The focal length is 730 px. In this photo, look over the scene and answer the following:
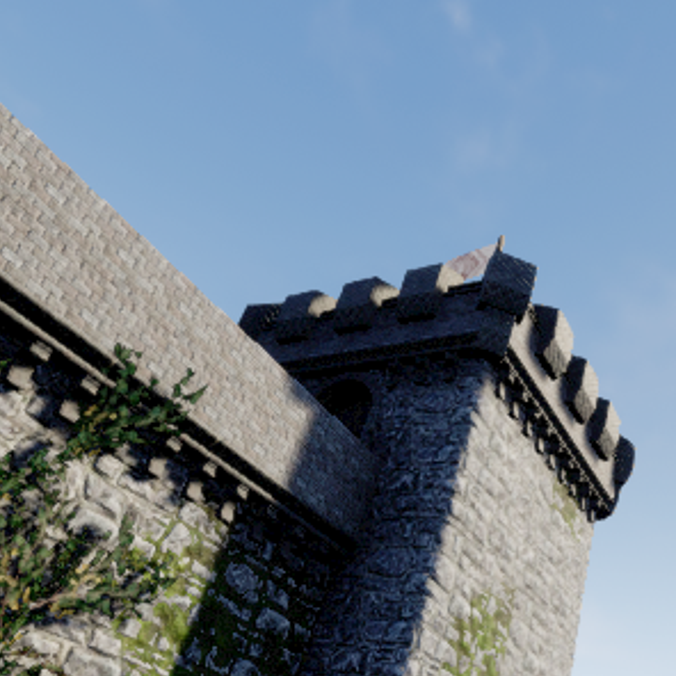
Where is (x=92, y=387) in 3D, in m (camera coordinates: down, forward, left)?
(1.05, 14.45, 4.27)

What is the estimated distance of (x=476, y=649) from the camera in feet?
59.1

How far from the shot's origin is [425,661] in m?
16.3

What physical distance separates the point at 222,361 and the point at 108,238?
10.5 feet

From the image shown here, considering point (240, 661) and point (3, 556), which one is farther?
point (240, 661)

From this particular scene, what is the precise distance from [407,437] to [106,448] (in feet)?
27.8

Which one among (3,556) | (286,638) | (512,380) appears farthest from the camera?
(512,380)

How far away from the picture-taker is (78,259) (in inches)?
576

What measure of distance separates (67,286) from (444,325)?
10.8 m

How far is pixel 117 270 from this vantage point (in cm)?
1518

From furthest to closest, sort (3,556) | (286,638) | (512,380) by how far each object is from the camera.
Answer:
(512,380), (286,638), (3,556)

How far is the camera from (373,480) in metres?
19.9

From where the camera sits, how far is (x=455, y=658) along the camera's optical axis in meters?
17.2

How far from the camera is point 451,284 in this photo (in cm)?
2323

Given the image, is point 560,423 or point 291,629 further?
point 560,423

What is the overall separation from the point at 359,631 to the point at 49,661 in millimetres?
7107

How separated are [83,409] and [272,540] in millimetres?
5448

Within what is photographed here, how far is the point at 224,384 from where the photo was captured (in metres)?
16.6

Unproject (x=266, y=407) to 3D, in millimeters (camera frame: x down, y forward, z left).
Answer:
(1713, 17363, 1523)

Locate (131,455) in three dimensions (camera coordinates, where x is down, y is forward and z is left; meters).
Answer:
(2.43, 15.15, 3.89)

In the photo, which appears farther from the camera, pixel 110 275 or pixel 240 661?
pixel 240 661

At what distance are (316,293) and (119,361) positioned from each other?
1207cm

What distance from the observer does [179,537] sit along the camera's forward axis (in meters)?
15.6
